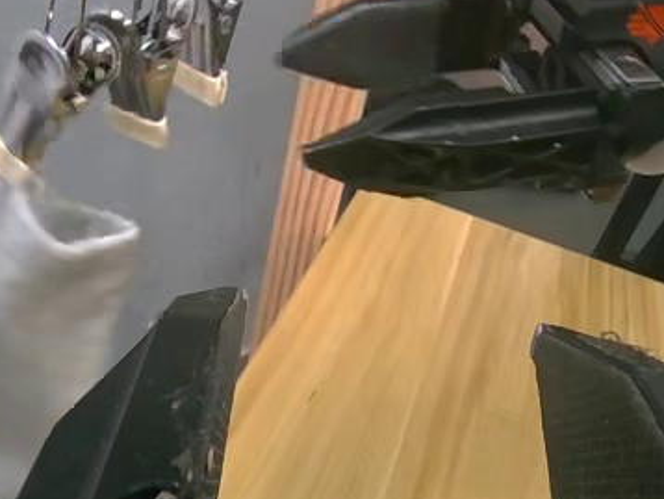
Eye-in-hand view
is the camera less than 70 millimetres away from the spot at pixel (431,160)
True or false?
False.

Can you tell if the spot at pixel (581,357) is more than 150 millimetres away from the camera? True or false?
False.

At what distance from the camera does the spot at pixel (357,414) appear, in millimeters?
About 451 millimetres.

please estimate depth for the spot at pixel (646,405)
[millimeters]
About 74 millimetres.

In terms of depth, which comes first from the camera: the spot at pixel (514,410) or the spot at pixel (600,121)?
The spot at pixel (600,121).

